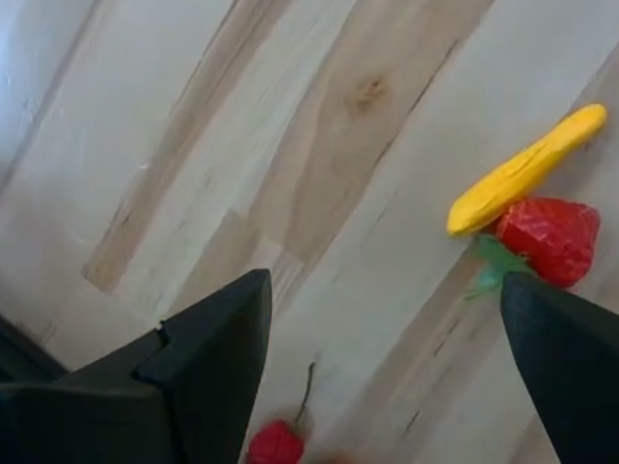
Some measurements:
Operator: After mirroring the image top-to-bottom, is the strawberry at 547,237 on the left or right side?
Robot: Right.
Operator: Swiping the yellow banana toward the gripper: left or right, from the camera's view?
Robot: Left.
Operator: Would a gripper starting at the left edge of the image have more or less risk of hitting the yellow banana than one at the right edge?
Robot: Less.
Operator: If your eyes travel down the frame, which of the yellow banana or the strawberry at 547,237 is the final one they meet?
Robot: The strawberry.
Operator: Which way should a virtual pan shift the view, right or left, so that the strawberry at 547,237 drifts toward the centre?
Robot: Right.
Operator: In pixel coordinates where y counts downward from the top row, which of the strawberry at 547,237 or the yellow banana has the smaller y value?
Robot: The yellow banana.
